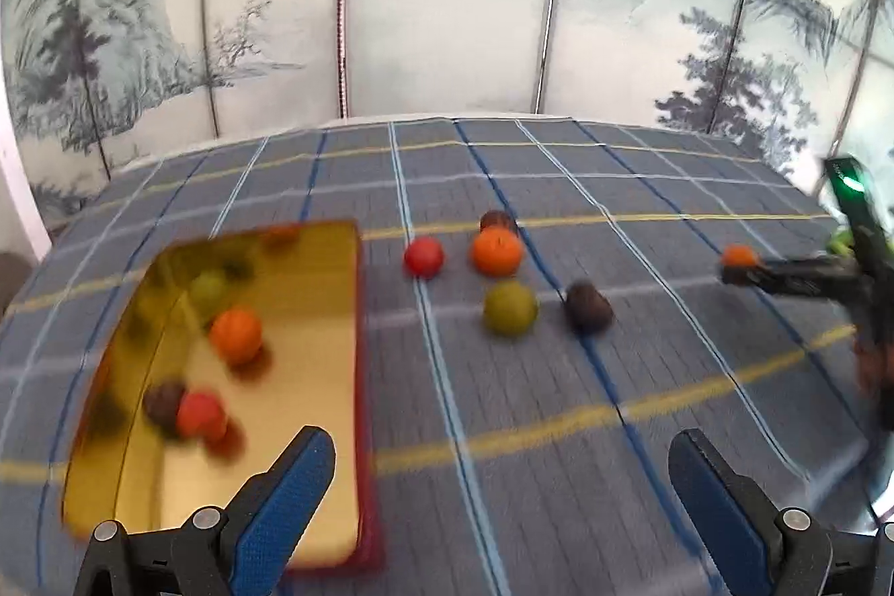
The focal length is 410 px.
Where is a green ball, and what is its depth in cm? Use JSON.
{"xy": [510, 309], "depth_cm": 26.9}
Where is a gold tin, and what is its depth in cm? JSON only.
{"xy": [324, 365], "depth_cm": 25.2}
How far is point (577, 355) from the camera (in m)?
0.279
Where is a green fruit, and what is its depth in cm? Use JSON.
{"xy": [208, 290], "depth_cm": 24.9}
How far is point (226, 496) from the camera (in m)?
0.177
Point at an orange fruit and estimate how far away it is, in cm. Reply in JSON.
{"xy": [236, 334], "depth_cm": 22.8}
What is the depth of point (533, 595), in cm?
16.3
